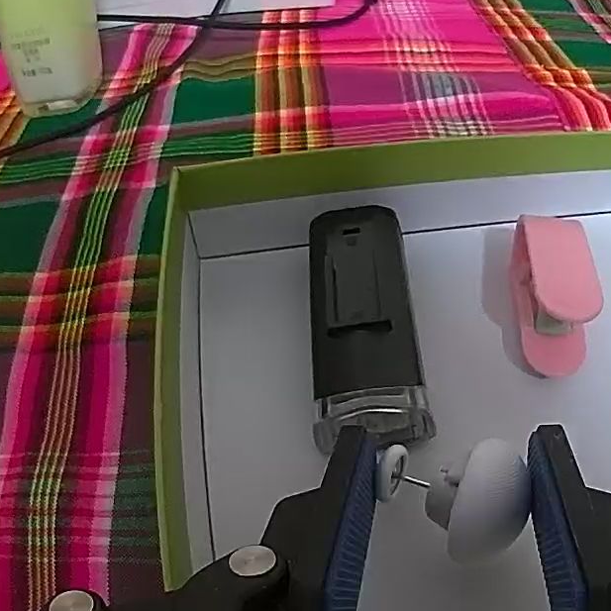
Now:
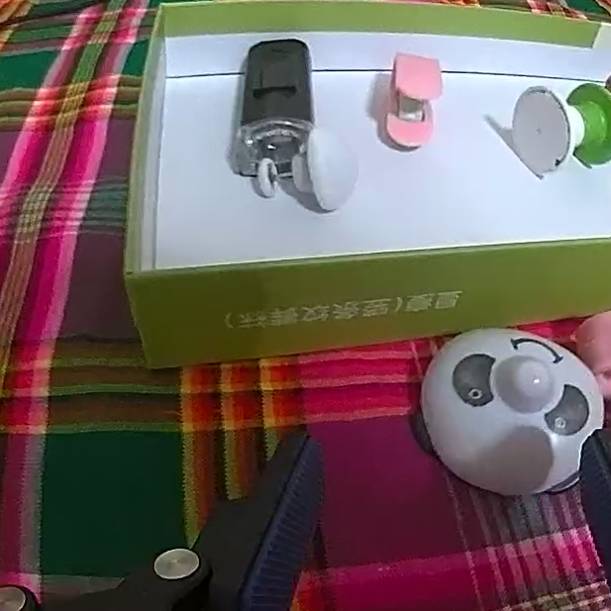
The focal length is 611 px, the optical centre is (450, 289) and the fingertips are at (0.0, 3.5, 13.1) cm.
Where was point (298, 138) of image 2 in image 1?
[411, 424]
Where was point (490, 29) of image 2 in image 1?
out of view
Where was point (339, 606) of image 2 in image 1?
out of view
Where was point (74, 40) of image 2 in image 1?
[78, 182]
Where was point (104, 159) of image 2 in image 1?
[126, 418]
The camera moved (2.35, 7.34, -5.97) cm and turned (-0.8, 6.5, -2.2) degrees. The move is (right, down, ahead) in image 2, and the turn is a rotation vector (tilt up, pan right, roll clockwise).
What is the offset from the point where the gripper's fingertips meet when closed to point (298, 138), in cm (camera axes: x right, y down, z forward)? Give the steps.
In image 1: (411, 424)
Lens distortion: small
With the camera's turn undone = (411, 424) rotated by (0.8, -6.5, 2.2) degrees = (336, 414)
Disparity in y = 414 - 138 = 276 px
Pixels from centre = 414 - 289 = 125 px
Depth = (focal length * move down - pixels from centre * move ahead) / disparity = (611 * 7.34 - 125 * (-5.97)) / 276 = (4484.74 - (-746.25)) / 276 = 5230.99 / 276 = 19.0 cm
Right of the camera: about -4.9 cm
Down from the camera: about -4.9 cm
Offset = (right, down, depth) - fingertips = (-4.9, -4.9, 19.0) - (0.0, 3.5, 13.1) = (-4.9, -8.4, 5.9) cm
Between the fingers? no
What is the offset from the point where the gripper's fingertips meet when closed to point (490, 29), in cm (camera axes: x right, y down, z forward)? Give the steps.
In image 1: out of view, so can't triangulate
Estimated depth: about 25.9 cm
Right of the camera: about 1.8 cm
Down from the camera: about -11.8 cm
Offset = (right, down, depth) - fingertips = (1.8, -11.8, 25.9) - (0.0, 3.5, 13.1) = (1.8, -15.3, 12.8) cm
Between the fingers? no
